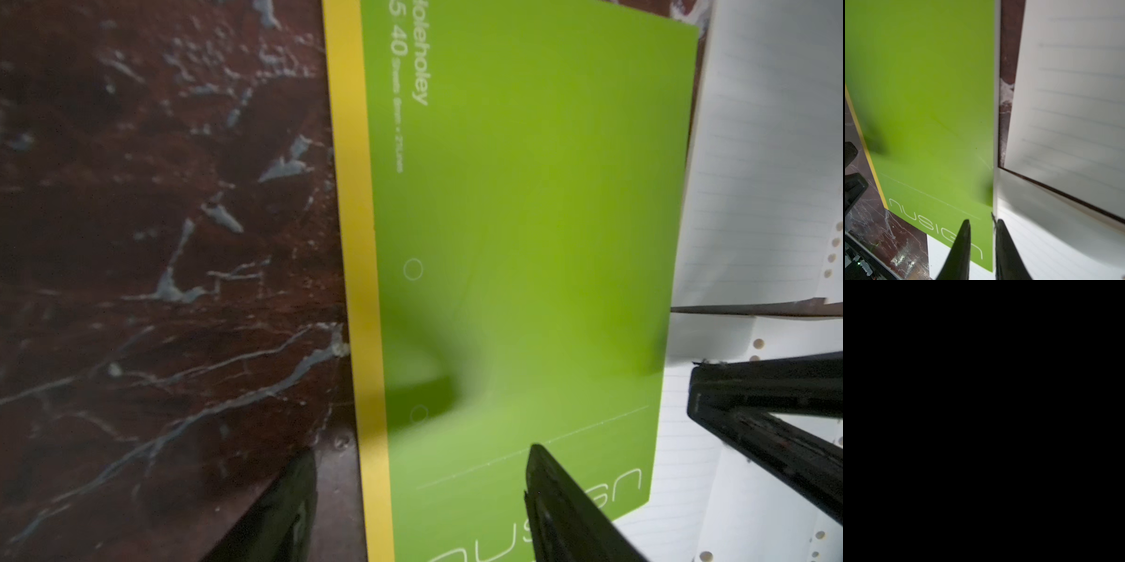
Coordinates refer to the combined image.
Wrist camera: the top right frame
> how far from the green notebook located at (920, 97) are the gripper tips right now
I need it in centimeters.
8.8
